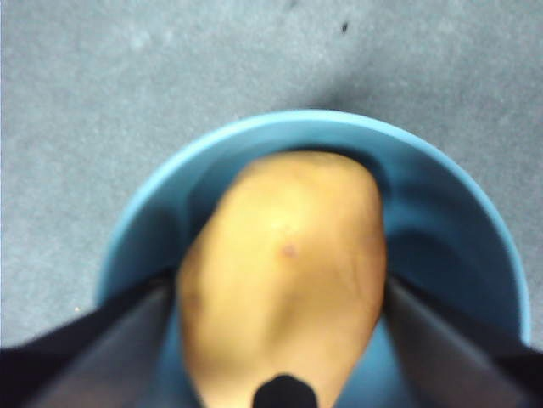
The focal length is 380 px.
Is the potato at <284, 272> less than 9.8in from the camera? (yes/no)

Yes.

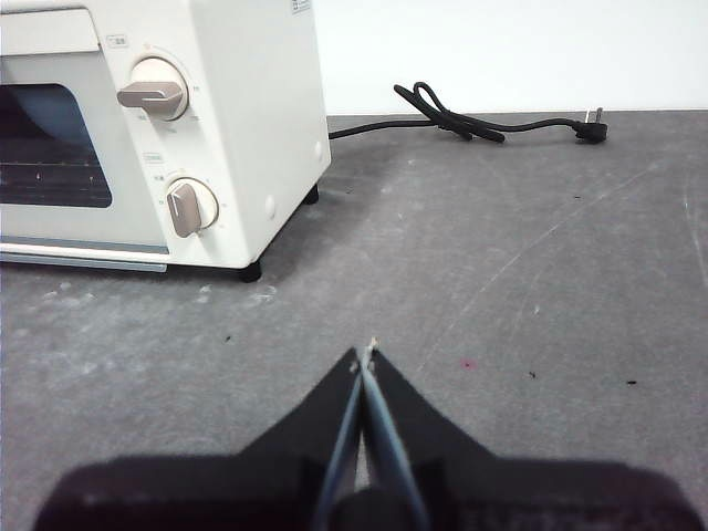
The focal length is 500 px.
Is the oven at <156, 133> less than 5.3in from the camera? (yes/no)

No.

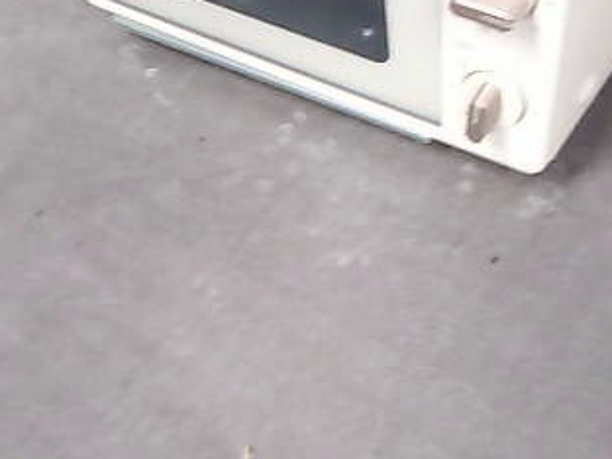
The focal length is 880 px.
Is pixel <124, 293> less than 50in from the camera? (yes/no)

Yes.

